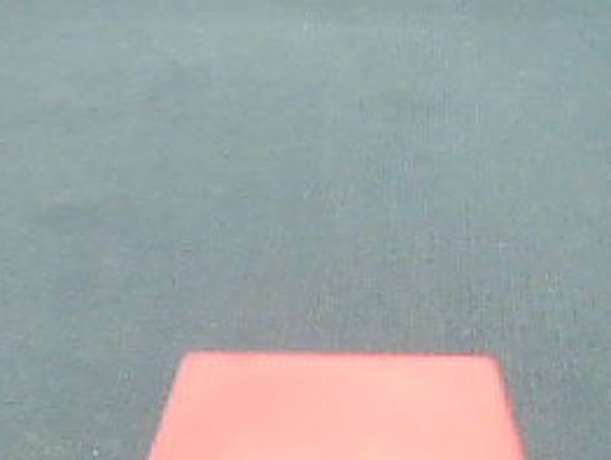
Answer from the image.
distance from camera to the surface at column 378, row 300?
54.1 cm
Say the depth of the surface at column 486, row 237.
59.1 cm
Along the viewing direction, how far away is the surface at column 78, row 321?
52.9 cm
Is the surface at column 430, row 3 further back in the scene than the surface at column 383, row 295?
Yes
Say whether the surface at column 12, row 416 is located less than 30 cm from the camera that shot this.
No
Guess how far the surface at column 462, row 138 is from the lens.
69.5 cm
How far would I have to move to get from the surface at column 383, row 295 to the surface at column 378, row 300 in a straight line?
0.5 cm
